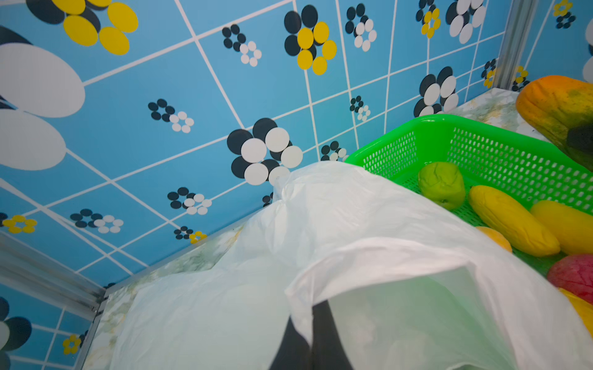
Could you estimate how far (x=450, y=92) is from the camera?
59.3cm

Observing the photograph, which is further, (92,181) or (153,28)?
(92,181)

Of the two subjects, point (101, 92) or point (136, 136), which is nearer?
point (101, 92)

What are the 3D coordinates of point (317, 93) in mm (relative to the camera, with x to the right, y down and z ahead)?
(17, -159, 451)

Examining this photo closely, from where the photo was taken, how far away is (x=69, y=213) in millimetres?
377

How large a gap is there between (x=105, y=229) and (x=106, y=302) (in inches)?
6.15

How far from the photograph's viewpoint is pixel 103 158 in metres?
0.36

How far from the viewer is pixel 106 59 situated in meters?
0.30

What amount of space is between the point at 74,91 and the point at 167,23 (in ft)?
0.55

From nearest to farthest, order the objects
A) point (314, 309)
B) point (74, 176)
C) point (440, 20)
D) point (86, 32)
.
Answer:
point (314, 309) → point (86, 32) → point (74, 176) → point (440, 20)

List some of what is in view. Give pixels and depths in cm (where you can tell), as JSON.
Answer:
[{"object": "green perforated basket", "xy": [481, 128], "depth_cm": 36.1}, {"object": "plastic bag", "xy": [353, 224]}, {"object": "puckered twist", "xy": [283, 196]}]

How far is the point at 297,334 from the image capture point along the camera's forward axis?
0.218 feet

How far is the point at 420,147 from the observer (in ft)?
1.46

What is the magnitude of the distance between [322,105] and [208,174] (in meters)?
0.28

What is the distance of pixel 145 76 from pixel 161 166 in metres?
0.15

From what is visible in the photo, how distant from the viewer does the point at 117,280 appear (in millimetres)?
473

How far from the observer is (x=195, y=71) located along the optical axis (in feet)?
1.15

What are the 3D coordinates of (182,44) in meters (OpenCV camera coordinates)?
(-0.202, -0.190, 0.329)
